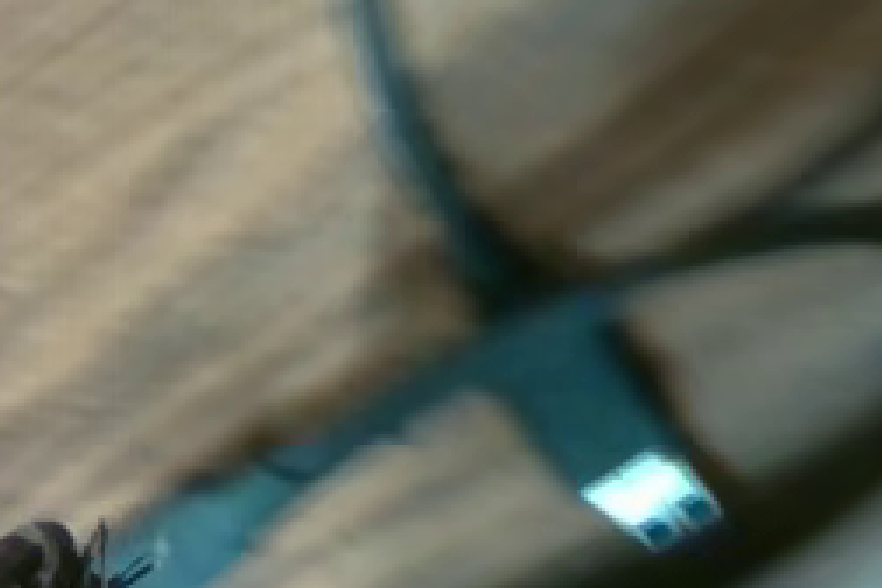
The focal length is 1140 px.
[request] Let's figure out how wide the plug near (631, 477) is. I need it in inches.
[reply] 0.7 inches
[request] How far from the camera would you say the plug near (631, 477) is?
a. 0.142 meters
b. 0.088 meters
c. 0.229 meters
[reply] a
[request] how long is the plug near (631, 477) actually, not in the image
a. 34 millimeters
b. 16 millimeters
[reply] a
